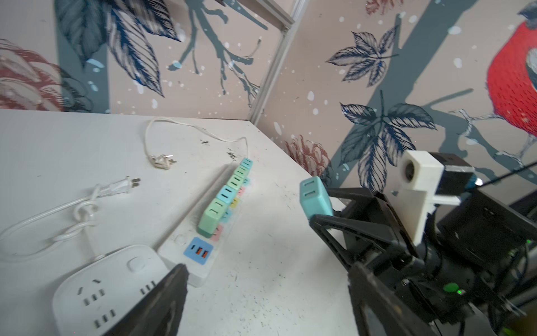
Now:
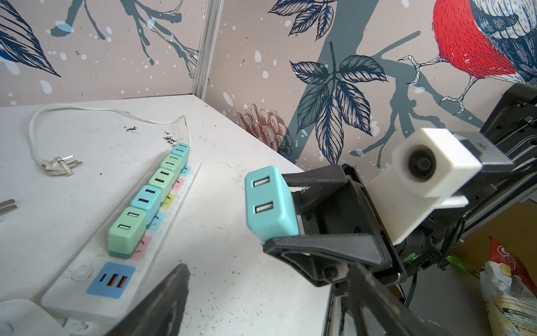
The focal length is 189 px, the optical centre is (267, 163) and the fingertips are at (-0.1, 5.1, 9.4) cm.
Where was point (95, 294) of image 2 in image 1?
[188, 257]
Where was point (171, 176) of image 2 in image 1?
[240, 183]
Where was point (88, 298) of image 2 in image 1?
[185, 258]
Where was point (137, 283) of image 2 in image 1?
[214, 258]
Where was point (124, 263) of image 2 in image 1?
[206, 241]
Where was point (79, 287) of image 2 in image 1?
[179, 249]
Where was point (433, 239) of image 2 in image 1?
[486, 277]
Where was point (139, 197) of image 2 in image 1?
[221, 193]
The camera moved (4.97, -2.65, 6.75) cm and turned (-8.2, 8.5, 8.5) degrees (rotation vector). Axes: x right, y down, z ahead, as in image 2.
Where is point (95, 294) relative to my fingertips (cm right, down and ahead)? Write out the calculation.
Match in image 1: (188, 257)
Lens distortion: small
With the camera's turn undone = (188, 257) rotated by (8.2, -8.5, -8.5) degrees = (173, 243)
Shift in x = 173 - 95 = 78 px
Pixels from centre = 173 - 267 = -94 px
Depth = (focal length * move right - pixels from centre * move ahead) / shift = (189 * 4.97 - (-94) * 6.75) / 78 = (939.33 - (-634.5)) / 78 = 1573.83 / 78 = 20.2 cm
Right of the camera: about -18.4 cm
Down from the camera: about 13.2 cm
Offset = (right, down, depth) - fingertips = (-18.4, 13.2, 20.2) - (-0.1, 5.1, 9.4) = (-18.3, 8.1, 10.8) cm
Between the fingers? no
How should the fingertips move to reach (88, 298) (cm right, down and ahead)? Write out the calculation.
Match in image 1: (185, 258)
Lens distortion: small
With the camera's turn undone = (185, 258) rotated by (8.2, -8.5, -8.5) degrees = (170, 244)
Shift in x = 170 - 88 = 82 px
Pixels from centre = 170 - 267 = -97 px
Depth = (focal length * move right - pixels from centre * move ahead) / shift = (189 * 4.97 - (-97) * 6.75) / 82 = (939.33 - (-654.75)) / 82 = 1594.08 / 82 = 19.4 cm
Right of the camera: about -18.4 cm
Down from the camera: about 13.0 cm
Offset = (right, down, depth) - fingertips = (-18.4, 13.0, 19.4) - (-0.1, 5.1, 9.4) = (-18.3, 7.9, 10.0) cm
Between the fingers? no
